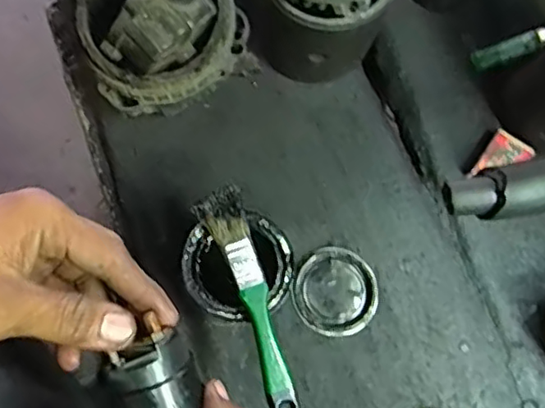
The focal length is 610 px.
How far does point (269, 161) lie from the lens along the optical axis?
23.48 inches

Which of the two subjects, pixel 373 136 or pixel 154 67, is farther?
pixel 373 136

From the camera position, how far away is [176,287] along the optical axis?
0.555 meters

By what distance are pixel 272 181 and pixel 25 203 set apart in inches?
12.96

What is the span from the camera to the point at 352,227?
0.583 metres

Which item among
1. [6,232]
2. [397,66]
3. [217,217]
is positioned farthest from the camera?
[397,66]

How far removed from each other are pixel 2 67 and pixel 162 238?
1.265 metres

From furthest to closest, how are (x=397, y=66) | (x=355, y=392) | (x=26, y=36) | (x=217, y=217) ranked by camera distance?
1. (x=26, y=36)
2. (x=397, y=66)
3. (x=355, y=392)
4. (x=217, y=217)

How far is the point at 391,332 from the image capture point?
1.848 feet

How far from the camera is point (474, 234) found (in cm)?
58.3

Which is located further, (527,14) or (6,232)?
(527,14)

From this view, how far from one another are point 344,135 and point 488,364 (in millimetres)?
240

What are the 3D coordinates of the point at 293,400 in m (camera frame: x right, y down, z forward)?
(0.014, 0.136, 0.438)

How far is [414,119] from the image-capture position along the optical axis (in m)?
0.605

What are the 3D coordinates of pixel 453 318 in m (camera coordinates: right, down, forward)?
(0.160, 0.102, 0.570)

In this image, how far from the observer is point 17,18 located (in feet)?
5.059

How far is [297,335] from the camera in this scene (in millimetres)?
561

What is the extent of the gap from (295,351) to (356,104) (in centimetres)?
24.2

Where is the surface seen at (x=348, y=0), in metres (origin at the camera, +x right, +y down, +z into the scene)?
(0.056, -0.150, 0.449)

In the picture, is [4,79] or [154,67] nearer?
[154,67]

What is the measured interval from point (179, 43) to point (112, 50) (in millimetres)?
54

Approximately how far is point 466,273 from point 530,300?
57 mm

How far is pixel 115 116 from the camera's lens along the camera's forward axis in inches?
23.26
